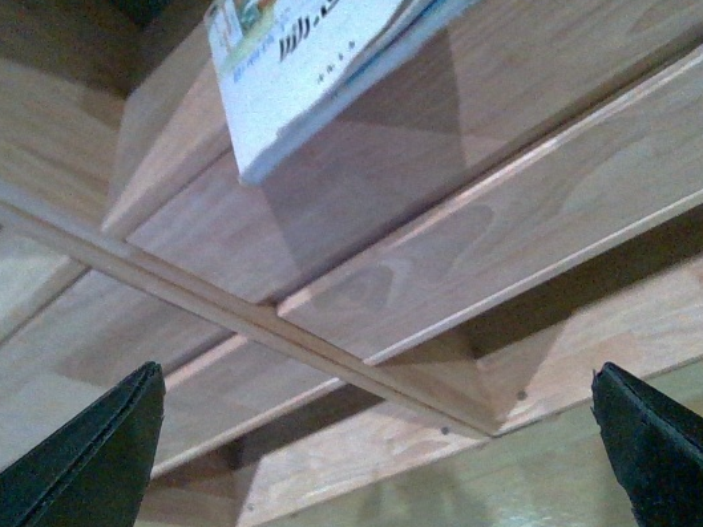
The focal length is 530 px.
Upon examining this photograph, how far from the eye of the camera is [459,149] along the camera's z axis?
0.361 metres

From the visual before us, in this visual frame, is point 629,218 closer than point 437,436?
Yes

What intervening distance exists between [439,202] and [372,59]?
0.644ft

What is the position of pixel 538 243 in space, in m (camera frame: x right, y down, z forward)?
(0.162, -0.017, 0.465)

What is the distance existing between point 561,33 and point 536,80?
3.0cm

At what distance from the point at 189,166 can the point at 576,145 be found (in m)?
0.266

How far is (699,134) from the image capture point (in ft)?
1.282

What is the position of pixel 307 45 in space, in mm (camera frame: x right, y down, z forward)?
(-22, -109, 263)

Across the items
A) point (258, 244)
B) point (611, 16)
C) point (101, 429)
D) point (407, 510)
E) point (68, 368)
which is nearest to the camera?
point (101, 429)

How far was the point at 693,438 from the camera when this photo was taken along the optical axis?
78 millimetres

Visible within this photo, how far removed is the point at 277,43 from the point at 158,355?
33.1 cm

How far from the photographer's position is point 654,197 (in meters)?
0.441

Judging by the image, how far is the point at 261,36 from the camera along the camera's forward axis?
0.306m

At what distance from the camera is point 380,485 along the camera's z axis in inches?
38.46

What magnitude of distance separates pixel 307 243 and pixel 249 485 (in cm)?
95.4

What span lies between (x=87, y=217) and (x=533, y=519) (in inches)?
29.04

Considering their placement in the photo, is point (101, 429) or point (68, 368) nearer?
point (101, 429)

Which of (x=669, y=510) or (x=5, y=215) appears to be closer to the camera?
(x=669, y=510)

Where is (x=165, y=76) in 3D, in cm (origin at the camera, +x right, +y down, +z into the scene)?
(-15.4, -15.5, 43.2)

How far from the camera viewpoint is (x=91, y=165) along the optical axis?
0.398 metres

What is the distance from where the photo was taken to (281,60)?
0.277 metres

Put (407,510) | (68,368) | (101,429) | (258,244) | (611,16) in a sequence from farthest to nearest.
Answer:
1. (407,510)
2. (68,368)
3. (258,244)
4. (611,16)
5. (101,429)

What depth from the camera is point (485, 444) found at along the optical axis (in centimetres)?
87.9
